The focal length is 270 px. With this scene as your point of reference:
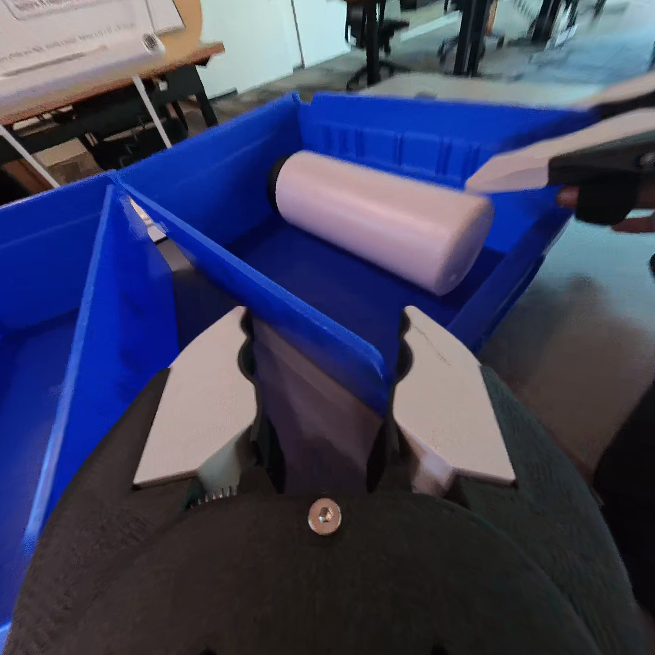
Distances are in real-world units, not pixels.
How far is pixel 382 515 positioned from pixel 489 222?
0.196 metres

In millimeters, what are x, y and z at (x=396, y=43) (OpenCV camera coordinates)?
(996, -4120, 3981)

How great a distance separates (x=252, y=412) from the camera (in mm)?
73

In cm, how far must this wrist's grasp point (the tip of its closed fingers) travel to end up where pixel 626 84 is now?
22.0

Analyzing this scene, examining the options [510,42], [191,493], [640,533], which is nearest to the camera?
[191,493]

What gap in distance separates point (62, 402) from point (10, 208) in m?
0.242

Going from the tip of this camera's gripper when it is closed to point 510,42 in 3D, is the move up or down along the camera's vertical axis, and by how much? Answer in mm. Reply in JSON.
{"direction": "up", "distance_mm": 3126}

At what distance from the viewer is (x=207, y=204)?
0.939 ft

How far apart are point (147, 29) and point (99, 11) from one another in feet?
0.127

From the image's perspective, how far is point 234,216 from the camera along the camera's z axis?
31.1 centimetres

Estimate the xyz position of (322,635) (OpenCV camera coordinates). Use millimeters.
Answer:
(-1, 42, 37)

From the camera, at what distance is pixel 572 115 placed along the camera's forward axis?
17.0 cm

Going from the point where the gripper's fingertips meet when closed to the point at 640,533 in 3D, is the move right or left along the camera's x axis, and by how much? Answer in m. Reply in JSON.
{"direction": "right", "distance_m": 0.132}

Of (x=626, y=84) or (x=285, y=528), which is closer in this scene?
(x=285, y=528)

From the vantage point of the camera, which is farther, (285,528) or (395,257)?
(395,257)

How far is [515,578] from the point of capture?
0.138 ft

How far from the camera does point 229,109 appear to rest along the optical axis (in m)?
3.396

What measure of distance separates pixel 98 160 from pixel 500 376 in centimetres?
210.6

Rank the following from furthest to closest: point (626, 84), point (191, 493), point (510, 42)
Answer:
point (510, 42) > point (626, 84) > point (191, 493)

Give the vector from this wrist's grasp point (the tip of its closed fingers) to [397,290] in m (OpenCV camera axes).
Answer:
(0.060, -0.022, 0.092)

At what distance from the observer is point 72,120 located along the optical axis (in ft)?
3.823

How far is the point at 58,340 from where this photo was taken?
268 mm

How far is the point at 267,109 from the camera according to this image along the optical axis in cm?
28.2

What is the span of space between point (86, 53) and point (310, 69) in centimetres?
503.8

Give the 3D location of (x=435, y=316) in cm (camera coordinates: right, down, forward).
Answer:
(8.4, -0.8, 21.3)

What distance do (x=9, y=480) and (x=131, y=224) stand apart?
20.3 centimetres

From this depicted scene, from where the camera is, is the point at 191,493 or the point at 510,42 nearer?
the point at 191,493
